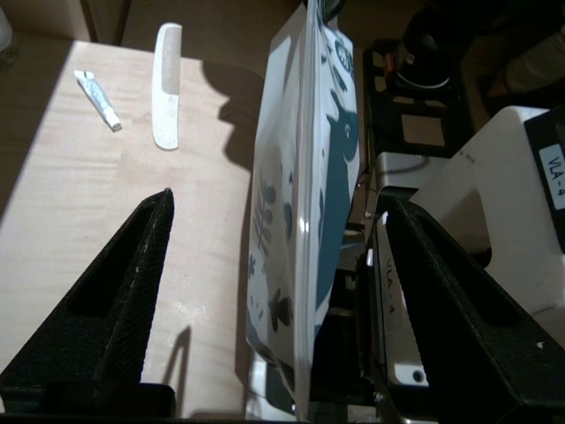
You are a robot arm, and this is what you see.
- Of the surface at column 445, row 126 and the surface at column 34, row 142, which lies nearer to the camera?
- the surface at column 34, row 142
- What's the range from the camera to the small white tube at column 96, row 100 (millimetres)?
- 341 millimeters
- Find the distance between the surface at column 72, row 36 and the camera. [millimetres]
- 377 millimeters
